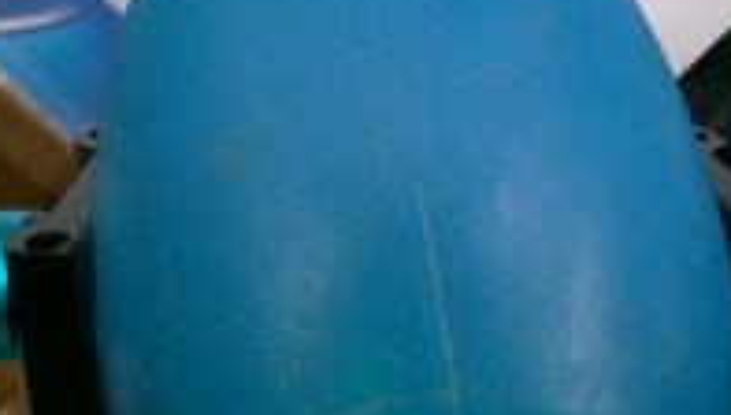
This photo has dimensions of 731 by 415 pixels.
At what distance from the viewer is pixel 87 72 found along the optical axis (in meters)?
0.276

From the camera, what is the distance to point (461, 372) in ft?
0.215

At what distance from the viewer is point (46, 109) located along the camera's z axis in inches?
8.92

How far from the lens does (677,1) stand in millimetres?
405

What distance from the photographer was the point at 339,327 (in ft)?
0.219

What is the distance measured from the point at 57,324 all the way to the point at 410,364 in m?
0.038

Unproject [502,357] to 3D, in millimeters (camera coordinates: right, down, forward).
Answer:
(11, 12, 66)

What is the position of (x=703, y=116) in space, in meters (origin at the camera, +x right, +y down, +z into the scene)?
(0.238, -0.065, 0.580)

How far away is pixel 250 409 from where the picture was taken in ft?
0.219

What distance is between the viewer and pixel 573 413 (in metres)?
0.066

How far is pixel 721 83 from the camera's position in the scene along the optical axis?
57.9 cm

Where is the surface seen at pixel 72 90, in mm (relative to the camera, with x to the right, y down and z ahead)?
(-95, -38, 252)

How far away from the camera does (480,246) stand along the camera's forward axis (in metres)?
0.069
